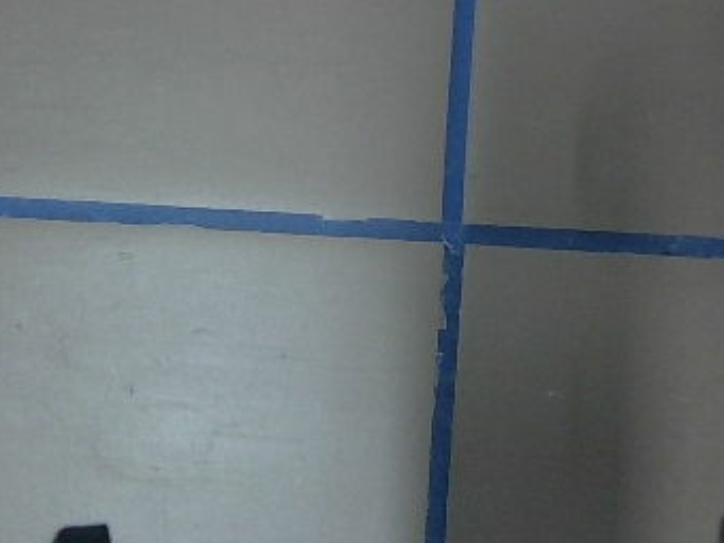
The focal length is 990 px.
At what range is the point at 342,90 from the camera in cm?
46.7

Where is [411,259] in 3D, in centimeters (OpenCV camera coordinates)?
(2.3, -0.6, 47.6)

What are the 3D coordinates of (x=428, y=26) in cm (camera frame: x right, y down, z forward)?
(3.1, -11.6, 46.2)

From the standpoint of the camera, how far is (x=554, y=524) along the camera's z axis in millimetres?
490

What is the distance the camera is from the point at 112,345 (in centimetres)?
48.4

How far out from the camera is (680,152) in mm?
467

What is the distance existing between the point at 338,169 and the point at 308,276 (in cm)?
5.3

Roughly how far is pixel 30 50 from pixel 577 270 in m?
0.283

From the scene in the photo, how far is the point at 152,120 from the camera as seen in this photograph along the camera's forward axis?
47.0 centimetres

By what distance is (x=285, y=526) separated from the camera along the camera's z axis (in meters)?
0.493

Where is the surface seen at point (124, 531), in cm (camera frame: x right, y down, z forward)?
(-11.6, 12.7, 49.5)

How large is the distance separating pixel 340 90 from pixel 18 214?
16.8cm

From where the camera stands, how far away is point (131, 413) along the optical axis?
1.599 ft

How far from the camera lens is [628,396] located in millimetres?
482

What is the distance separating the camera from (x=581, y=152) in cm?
46.8

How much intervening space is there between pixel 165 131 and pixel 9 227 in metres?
0.090

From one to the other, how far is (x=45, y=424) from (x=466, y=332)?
0.210 metres

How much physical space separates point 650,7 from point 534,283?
140 millimetres
